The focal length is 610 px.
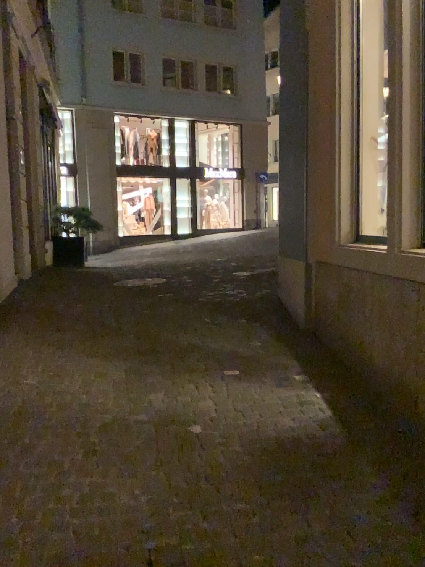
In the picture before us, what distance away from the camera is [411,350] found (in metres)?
3.28

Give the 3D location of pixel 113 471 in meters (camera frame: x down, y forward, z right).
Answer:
(0.88, 2.88, -0.47)

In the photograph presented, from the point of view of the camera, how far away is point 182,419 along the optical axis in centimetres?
348

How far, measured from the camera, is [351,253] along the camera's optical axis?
4.09 m

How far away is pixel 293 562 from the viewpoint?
2240 millimetres

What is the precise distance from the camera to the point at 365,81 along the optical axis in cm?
437

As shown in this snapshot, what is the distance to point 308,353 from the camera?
15.2 ft

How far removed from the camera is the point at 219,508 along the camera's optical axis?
259 centimetres

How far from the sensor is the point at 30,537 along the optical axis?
235cm

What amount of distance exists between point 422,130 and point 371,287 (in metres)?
0.99

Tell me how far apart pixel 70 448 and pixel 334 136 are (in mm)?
2971

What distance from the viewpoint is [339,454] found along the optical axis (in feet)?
9.97

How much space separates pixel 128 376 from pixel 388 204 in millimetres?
2051

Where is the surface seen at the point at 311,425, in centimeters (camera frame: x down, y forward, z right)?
(77, 337, 54)

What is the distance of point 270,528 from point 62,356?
2582mm

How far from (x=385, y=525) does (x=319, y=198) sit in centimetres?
289

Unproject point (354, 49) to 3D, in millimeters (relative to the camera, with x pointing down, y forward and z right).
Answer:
(-1697, 4398, 1030)

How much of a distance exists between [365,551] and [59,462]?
1.45 metres

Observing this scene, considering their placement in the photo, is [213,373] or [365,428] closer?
[365,428]
